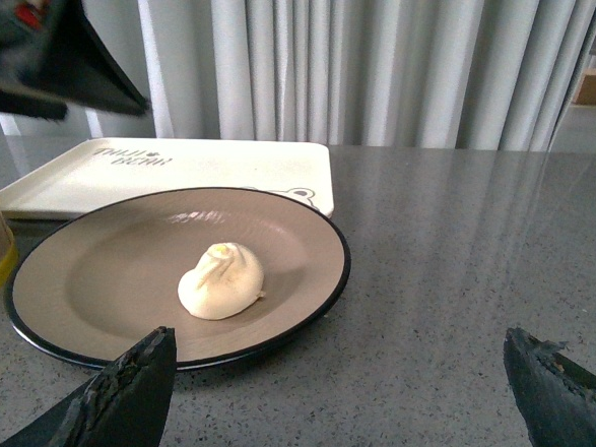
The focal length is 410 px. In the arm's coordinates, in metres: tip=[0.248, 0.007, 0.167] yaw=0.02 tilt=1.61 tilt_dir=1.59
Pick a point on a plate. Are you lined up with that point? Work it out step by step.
Plate: at (93, 289)
Going straight down, the gripper lands: below the picture
Offset right in the picture ≈ -0.155 m
Offset up in the picture ≈ 0.158 m
Picture right, in the arm's axes = (cos(yaw), sin(yaw)) = (cos(0.02), sin(0.02)) = (1.000, 0.020)
Picture up, in the arm's axes = (-sin(yaw), cos(yaw)) = (-0.020, 1.000)
Move = offset right · picture right + offset up · picture up = -0.155 · (1.000, 0.020) + 0.158 · (-0.020, 1.000) = (-0.158, 0.155) m
Goal = tip + move = (0.248, 0.007) + (-0.158, 0.155) = (0.090, 0.162) m
Distance to move = √((-0.158)² + 0.155²) = 0.221 m
Lined up (within 0.02 m)? 0.221 ≥ 0.02, so no
